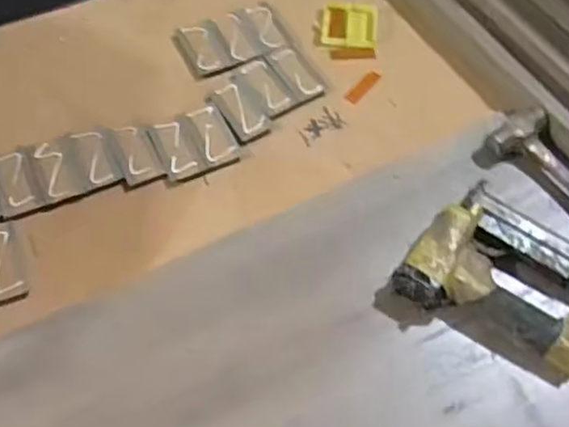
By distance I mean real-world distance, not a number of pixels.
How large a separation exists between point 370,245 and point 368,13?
0.333 metres

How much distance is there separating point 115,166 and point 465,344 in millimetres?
388

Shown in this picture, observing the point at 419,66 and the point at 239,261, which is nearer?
the point at 239,261

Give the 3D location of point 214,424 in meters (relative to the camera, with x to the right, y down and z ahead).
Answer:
(-0.059, 0.177, 0.534)

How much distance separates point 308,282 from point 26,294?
263 millimetres

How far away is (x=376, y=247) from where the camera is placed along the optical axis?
2.034 feet

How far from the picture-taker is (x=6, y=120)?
2.495 ft

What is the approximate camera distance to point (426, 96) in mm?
739

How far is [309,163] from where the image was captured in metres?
0.681

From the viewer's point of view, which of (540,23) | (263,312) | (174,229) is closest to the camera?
(263,312)

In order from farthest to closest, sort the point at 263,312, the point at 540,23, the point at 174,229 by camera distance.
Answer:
the point at 540,23 → the point at 174,229 → the point at 263,312

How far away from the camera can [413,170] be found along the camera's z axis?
26.93 inches

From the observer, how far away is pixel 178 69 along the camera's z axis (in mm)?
779

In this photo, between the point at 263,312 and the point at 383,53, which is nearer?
the point at 263,312

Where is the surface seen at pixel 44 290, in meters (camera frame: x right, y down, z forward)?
(-0.224, 0.072, 0.592)

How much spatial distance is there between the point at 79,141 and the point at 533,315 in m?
0.480

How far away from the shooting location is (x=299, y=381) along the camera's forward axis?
21.60 inches

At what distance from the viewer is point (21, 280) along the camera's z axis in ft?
1.954

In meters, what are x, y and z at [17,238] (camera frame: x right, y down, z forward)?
(-0.258, 0.025, 0.614)

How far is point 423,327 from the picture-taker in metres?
0.589

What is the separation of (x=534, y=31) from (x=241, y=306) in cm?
48.7

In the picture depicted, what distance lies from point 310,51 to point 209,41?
120mm

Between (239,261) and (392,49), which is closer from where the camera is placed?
(239,261)
